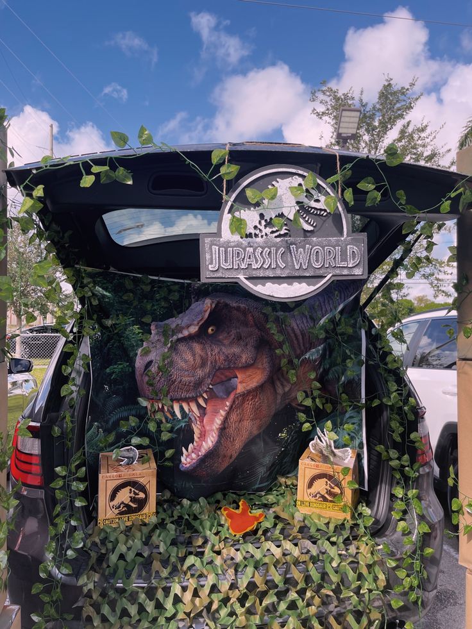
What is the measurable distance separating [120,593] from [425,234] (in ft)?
6.84

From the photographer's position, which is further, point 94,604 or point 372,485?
point 372,485

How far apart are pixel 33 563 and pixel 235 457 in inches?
46.4

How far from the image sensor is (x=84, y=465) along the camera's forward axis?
2.29 metres

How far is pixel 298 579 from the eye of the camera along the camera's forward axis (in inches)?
78.4

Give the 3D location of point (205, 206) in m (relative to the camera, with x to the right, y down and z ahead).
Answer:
(-0.13, -0.46, 1.85)

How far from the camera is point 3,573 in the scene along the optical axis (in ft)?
5.62

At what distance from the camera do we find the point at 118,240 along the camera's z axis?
2561 mm

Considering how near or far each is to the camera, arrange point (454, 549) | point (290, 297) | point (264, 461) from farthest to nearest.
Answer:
point (454, 549) > point (264, 461) > point (290, 297)

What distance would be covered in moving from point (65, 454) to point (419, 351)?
3.47 metres

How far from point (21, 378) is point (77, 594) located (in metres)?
3.89

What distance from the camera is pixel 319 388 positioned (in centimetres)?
261

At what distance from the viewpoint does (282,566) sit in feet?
6.74

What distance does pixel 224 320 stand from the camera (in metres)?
2.62

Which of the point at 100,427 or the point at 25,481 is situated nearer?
the point at 25,481

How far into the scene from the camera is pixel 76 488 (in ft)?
6.70

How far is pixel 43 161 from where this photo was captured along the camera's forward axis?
1.58 m

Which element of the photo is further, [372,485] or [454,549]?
[454,549]

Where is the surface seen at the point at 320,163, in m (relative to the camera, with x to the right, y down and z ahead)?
(0.35, -0.62, 1.78)

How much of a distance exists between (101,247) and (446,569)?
3348 mm

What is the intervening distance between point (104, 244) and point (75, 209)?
2.11ft

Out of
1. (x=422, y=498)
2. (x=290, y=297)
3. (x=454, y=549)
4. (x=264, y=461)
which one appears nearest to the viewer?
(x=290, y=297)

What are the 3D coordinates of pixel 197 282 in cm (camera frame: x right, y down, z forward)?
(-23, -20, 265)
